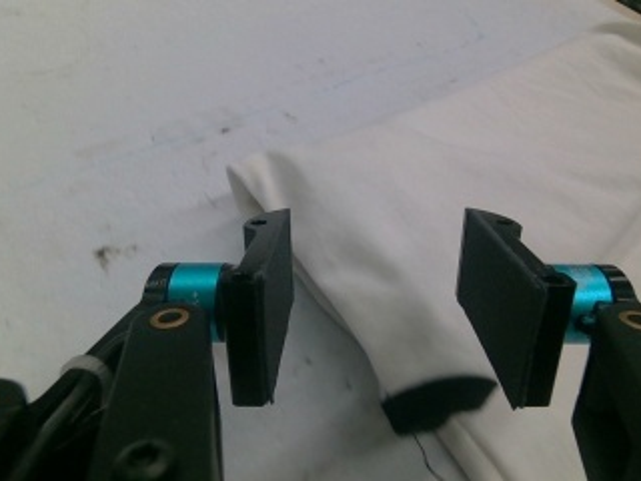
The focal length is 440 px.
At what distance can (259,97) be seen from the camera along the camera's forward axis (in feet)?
0.69

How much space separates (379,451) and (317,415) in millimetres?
20

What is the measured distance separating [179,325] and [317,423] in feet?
0.23

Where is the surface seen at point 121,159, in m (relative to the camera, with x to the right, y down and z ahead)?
(-0.076, -0.031, 0.169)

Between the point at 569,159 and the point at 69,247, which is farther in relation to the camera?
the point at 569,159

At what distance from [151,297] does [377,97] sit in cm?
18.3

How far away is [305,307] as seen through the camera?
0.14m

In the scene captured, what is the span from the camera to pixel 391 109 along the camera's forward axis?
22.6 cm

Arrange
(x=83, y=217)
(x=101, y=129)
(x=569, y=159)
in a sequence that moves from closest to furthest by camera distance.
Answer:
(x=83, y=217) → (x=101, y=129) → (x=569, y=159)

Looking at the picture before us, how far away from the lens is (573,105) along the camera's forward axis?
25.6cm

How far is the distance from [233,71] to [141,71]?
43 millimetres

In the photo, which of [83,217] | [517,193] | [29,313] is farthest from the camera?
[517,193]

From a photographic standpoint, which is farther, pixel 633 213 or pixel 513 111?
pixel 513 111

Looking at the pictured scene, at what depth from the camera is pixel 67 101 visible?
184mm

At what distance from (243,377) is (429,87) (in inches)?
8.49

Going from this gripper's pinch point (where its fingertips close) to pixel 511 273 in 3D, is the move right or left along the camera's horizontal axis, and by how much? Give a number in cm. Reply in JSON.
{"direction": "right", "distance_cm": 2.3}

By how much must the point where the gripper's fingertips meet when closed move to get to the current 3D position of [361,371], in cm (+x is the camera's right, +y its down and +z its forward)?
(-0.2, 3.2, 1.8)

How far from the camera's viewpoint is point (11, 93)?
18.0 centimetres

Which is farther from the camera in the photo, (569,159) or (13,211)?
(569,159)

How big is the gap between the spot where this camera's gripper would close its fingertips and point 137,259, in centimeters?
8.0

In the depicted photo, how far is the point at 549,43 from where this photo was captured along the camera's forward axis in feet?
1.06

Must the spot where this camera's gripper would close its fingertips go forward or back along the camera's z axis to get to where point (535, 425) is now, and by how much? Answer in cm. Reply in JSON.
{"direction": "forward", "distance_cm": 2.0}

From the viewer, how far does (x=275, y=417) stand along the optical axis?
4.80 inches

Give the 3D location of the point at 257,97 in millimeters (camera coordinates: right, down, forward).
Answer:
(-30, -69, 210)

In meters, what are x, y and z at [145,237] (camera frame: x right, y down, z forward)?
(-0.059, -0.001, 0.150)

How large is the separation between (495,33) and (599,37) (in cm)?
7.2

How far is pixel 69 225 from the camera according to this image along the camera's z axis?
0.484 ft
